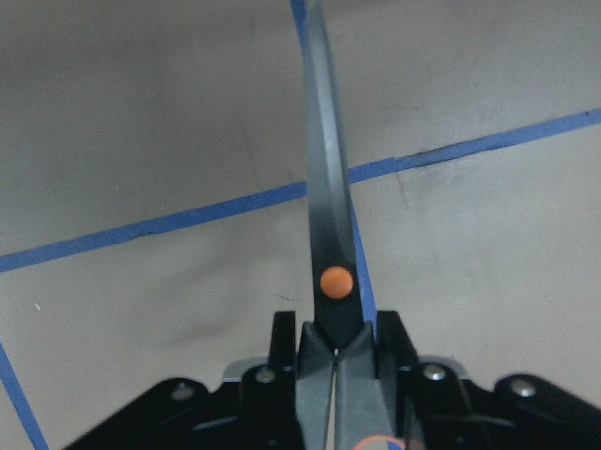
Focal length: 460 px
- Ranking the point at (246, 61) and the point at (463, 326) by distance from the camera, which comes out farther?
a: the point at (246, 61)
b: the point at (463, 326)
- b: the point at (463, 326)
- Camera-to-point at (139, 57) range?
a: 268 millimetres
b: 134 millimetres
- a: 268 millimetres
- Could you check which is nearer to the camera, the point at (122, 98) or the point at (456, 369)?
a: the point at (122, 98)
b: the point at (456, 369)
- b: the point at (456, 369)
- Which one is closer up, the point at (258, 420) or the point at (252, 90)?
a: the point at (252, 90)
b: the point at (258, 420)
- b: the point at (258, 420)
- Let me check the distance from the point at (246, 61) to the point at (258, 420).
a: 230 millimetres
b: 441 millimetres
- a: 230 millimetres
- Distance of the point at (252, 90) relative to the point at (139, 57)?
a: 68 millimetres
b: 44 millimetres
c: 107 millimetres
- a: 68 millimetres
